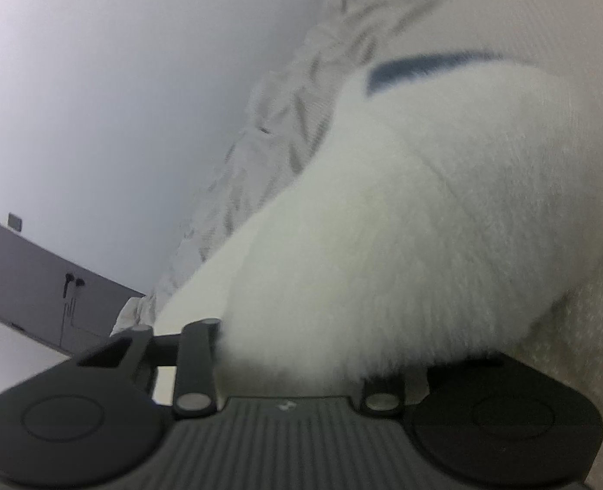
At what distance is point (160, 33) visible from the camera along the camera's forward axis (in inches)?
31.63

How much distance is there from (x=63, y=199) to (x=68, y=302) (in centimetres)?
62.8

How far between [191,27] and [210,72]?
0.173 m

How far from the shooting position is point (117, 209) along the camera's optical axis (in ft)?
3.690

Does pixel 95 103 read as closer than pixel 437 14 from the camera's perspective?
No

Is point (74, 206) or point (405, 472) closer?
point (405, 472)

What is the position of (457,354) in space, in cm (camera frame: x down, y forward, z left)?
(2.6, 6.7, -3.7)

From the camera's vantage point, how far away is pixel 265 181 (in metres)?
0.419

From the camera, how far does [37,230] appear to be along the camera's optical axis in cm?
108.9

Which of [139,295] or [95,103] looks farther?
[139,295]

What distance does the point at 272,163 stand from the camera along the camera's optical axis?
1.393ft

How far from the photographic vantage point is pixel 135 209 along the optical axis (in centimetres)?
113.8

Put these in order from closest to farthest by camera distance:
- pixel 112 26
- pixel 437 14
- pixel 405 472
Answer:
pixel 405 472 → pixel 437 14 → pixel 112 26

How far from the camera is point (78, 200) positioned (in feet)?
3.500

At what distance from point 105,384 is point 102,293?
1620 millimetres

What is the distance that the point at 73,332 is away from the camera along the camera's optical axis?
4.835 feet

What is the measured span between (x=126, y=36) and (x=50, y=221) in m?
0.838

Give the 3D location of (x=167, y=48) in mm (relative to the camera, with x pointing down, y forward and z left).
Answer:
(-636, 842, 430)

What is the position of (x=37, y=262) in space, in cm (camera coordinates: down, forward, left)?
(9.7, 118.4, 128.7)

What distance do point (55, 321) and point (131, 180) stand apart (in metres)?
1.071

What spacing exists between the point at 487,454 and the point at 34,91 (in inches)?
54.25

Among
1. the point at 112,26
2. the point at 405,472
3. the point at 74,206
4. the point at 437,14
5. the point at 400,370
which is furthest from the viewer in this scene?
the point at 74,206

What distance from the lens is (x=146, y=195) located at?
1118 mm
